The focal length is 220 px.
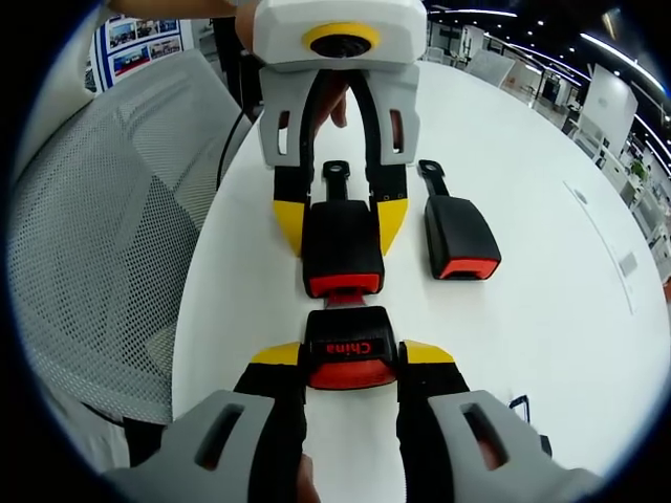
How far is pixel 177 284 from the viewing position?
0.168m

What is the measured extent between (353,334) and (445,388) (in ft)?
0.190

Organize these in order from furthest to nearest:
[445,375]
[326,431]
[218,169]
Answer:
[218,169] → [326,431] → [445,375]

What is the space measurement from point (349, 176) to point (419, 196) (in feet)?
0.252

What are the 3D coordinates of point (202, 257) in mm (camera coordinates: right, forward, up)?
(-125, 174, -5)

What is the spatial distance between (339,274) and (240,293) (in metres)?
0.081

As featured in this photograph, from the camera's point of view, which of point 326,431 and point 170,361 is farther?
point 170,361

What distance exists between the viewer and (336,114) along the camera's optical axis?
0.158 metres

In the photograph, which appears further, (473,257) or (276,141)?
(473,257)

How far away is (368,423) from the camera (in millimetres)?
104

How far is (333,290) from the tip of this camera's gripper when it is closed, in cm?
4.1

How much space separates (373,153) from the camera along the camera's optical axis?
0.428 ft

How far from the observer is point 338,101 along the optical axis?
5.03 inches

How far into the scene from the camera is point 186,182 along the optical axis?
0.204 meters

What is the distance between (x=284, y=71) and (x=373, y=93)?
51mm

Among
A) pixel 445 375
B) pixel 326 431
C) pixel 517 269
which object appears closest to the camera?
pixel 445 375

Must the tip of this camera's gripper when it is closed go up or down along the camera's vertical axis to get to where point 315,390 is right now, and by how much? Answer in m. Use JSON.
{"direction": "down", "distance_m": 0.023}

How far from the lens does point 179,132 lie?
19.3cm

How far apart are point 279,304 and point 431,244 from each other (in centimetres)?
12.5

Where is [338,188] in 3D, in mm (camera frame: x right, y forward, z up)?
(-3, 206, 60)

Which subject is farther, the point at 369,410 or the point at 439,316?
the point at 439,316

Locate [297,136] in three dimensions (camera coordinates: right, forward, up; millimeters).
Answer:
(-25, 113, 65)

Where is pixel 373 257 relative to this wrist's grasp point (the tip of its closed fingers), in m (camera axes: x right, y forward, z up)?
(0.017, 0.013, 0.058)

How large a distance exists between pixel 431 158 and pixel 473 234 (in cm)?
15.8

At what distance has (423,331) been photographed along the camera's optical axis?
0.454 feet

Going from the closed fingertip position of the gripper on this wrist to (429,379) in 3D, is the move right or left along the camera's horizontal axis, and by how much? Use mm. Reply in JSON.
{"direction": "right", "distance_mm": 31}

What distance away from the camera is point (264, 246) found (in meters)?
0.181
